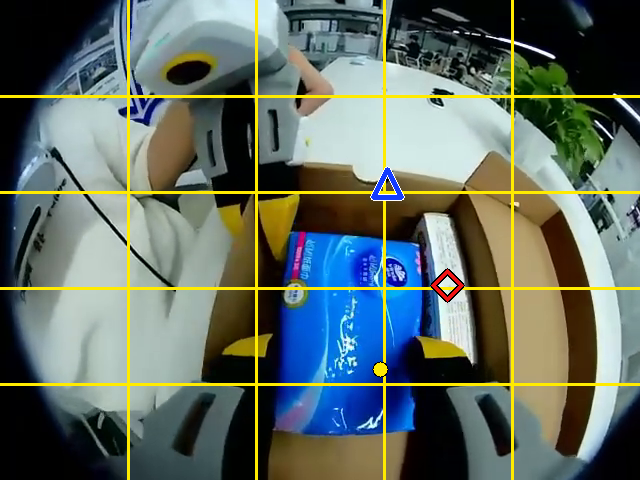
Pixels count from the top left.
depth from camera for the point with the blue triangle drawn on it The camera is 14.6cm from the point with the blue triangle drawn on it.
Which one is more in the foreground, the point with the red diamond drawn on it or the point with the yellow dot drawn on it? The closer one is the point with the yellow dot drawn on it.
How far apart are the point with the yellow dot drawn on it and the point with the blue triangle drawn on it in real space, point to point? Just about 12.3cm.
